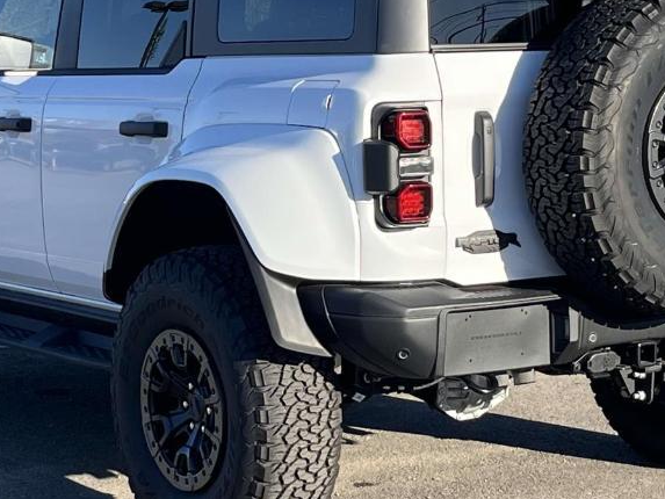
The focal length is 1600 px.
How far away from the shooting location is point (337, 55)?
4.59 metres

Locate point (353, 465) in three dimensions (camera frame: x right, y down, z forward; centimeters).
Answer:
(8, 79, 584)

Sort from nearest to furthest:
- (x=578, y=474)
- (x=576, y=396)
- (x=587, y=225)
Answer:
(x=587, y=225)
(x=578, y=474)
(x=576, y=396)

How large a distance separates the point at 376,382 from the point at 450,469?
42.4 inches

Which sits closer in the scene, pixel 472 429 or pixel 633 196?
pixel 633 196

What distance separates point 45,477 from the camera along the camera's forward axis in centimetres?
574

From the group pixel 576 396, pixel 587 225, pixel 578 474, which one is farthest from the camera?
pixel 576 396

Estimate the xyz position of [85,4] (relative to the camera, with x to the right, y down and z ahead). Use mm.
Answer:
(-894, -887, 5735)

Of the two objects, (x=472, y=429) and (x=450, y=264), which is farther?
(x=472, y=429)

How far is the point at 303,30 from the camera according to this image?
15.6 ft

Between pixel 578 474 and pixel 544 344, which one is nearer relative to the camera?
pixel 544 344

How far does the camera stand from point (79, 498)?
5.48 m

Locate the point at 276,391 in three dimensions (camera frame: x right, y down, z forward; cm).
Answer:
(-16, 40, 455)

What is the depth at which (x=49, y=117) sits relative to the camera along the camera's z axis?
18.4 feet

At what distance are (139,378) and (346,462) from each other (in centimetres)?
119

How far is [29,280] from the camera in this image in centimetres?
596

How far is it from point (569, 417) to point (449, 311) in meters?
2.39

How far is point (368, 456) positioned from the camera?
5.98m

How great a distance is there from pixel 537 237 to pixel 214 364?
3.34 feet

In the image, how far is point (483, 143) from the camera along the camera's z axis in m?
4.41

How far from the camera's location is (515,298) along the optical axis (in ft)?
14.6

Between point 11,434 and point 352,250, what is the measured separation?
2529mm

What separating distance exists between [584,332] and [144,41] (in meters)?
1.85
